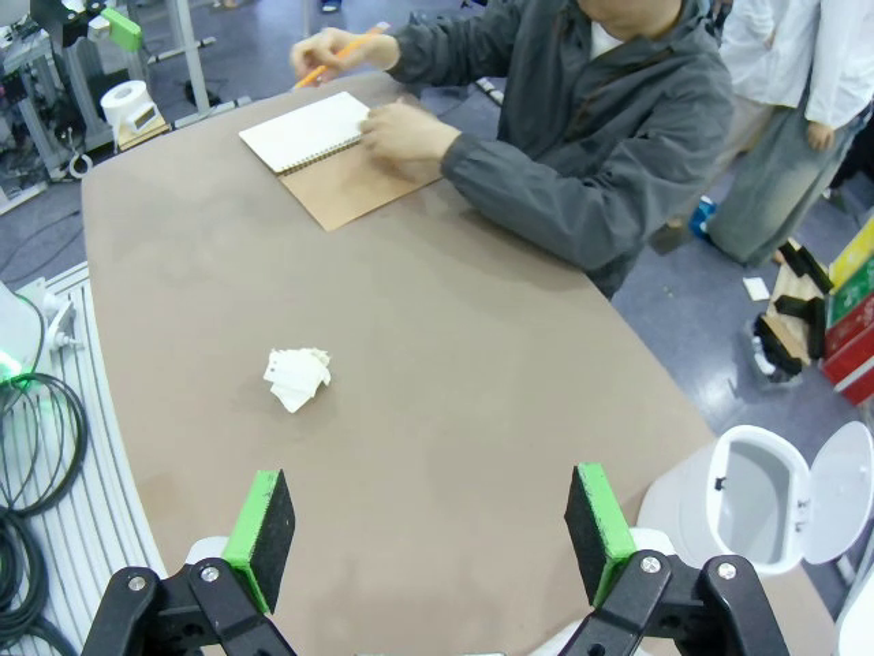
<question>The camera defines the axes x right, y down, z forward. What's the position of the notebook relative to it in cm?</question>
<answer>(-19.4, -30.0, 70.5)</answer>
